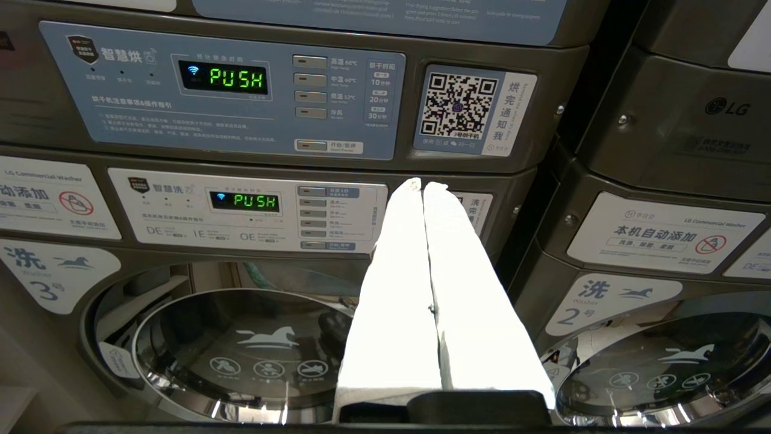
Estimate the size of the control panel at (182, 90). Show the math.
Physical size ~ 28.0 cm
Endpoints: (65, 80), (398, 110)
Size in pixels = sqrt((398 - 65)**2 + (110 - 80)**2) = 334 px
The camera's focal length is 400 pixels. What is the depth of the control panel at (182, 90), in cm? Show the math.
Distance from the camera = focal length * physical size / size in pixels = 400 * 28.0 / 334 = 33.5 cm
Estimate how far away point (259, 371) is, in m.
0.695
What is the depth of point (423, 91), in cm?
35.5
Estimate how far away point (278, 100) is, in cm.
34.4
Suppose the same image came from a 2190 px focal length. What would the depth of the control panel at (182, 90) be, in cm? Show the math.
Distance from the camera = focal length * physical size / size in pixels = 2190 * 28.0 / 334 = 183.6 cm
